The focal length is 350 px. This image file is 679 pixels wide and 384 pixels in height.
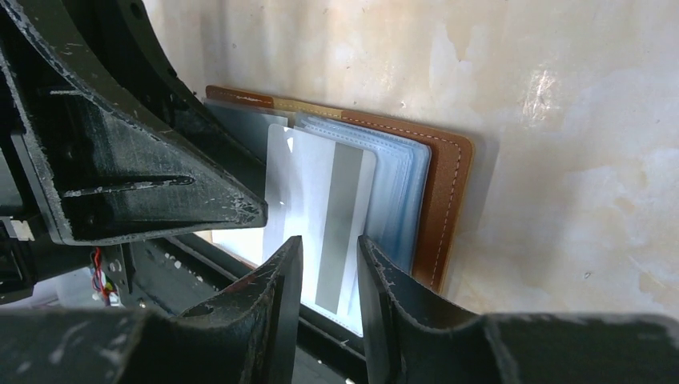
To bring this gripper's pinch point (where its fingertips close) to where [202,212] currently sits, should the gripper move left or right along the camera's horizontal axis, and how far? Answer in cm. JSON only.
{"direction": "left", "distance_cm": 5.6}

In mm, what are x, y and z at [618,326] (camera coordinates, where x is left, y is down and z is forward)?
(-27, 13, 33)

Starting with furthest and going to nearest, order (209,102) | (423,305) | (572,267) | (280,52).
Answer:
(209,102)
(280,52)
(572,267)
(423,305)

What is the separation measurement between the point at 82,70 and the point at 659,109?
0.179 metres

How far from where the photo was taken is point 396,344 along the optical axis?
6.3 cm

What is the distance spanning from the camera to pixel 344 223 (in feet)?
0.499

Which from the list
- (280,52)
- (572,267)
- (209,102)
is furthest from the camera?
(209,102)

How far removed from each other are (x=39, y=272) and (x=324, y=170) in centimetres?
38.2

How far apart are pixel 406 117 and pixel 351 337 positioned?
0.413 feet

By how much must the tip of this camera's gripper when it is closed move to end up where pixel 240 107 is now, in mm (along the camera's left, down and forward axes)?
(49, -66, 34)

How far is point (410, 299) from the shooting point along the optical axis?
0.081 meters

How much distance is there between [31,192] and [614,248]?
0.211 meters

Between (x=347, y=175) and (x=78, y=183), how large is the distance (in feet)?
0.364

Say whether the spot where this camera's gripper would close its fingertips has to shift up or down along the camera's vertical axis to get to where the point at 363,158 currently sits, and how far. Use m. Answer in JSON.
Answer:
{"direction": "up", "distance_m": 0.035}

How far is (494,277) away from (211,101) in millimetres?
176

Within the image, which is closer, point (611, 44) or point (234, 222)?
point (611, 44)

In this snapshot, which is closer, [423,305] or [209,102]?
[423,305]

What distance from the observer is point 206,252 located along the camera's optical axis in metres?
0.271

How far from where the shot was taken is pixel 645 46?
0.087m

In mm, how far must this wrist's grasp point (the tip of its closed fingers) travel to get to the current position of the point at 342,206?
16

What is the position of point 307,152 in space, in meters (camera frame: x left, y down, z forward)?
(0.015, -0.019, 0.155)

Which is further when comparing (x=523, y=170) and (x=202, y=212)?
(x=202, y=212)

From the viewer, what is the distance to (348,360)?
0.636 ft

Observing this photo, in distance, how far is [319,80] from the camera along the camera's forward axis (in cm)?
15.5

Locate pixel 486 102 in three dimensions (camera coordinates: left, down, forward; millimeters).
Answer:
(-48, -30, 114)

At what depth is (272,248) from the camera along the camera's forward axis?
185 millimetres

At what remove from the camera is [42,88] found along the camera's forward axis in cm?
12.4
